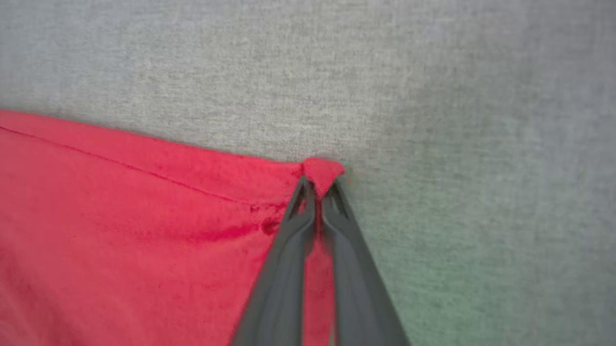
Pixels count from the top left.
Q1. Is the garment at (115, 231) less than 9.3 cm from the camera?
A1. No

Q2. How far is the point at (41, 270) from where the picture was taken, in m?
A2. 0.138 m from the camera.

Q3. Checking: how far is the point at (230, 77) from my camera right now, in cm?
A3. Its depth is about 10.9 cm.

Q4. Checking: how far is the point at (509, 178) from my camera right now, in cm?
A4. About 8.5 cm.

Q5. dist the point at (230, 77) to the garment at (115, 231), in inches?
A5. I get 3.8 in.

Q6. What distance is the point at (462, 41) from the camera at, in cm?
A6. Estimated at 8.7 cm.

